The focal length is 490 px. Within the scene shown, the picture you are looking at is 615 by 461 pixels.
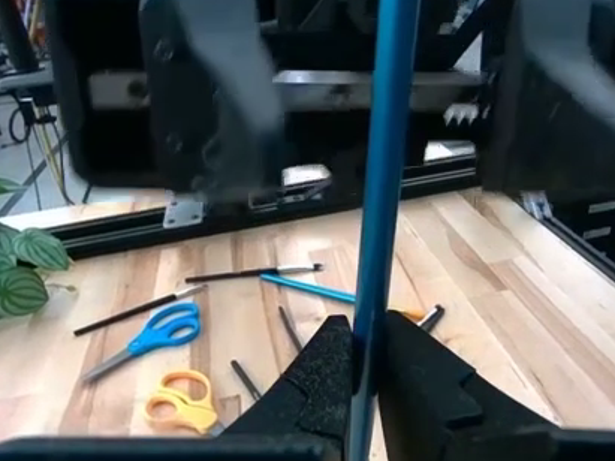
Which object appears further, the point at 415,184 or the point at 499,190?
the point at 415,184

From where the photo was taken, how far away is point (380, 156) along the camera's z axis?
0.09m

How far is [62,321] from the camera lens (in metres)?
0.51

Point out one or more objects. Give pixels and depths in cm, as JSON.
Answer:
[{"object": "blue brush", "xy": [386, 169], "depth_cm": 8.5}]

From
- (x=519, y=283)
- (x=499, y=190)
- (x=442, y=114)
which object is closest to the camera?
(x=499, y=190)

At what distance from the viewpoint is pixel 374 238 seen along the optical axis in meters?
0.09

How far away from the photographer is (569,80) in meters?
0.10

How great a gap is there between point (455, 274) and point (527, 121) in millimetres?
398

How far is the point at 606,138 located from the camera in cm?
8.5

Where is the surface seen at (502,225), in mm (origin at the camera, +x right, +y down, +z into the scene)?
(229, -6, 568)

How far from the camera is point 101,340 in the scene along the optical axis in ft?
1.54

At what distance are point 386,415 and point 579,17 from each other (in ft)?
0.37

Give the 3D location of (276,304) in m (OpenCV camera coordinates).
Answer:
(-0.031, 0.075, 0.486)

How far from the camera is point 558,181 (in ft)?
0.33

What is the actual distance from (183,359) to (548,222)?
0.43 metres

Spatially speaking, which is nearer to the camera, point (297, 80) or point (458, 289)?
point (297, 80)

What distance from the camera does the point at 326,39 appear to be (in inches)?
5.84

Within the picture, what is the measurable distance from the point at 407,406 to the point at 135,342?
42.6 cm
